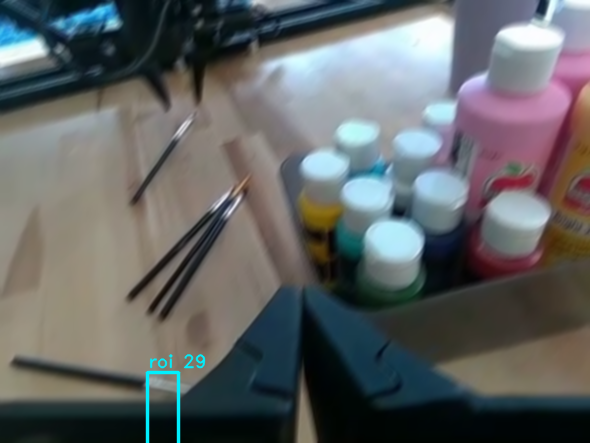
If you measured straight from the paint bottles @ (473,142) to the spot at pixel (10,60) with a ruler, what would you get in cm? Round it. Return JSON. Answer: {"answer_cm": 76}
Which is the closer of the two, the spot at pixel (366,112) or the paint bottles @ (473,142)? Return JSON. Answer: {"answer": "paint bottles @ (473,142)"}
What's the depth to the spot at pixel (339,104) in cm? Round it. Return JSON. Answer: {"answer_cm": 51}
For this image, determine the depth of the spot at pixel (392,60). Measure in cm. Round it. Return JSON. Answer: {"answer_cm": 58}
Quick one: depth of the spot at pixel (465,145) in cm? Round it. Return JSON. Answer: {"answer_cm": 24}
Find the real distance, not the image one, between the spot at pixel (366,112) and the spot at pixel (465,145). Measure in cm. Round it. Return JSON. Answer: {"answer_cm": 27}
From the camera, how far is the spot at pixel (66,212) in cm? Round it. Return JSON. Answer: {"answer_cm": 41}
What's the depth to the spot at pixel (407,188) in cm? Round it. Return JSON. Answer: {"answer_cm": 27}
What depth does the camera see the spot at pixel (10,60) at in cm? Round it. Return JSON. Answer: {"answer_cm": 69}
